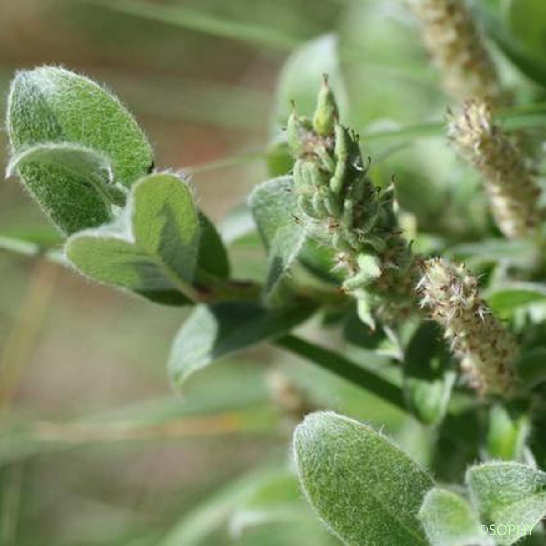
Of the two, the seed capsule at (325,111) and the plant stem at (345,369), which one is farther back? plant stem
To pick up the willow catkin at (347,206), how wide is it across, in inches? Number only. 0.3
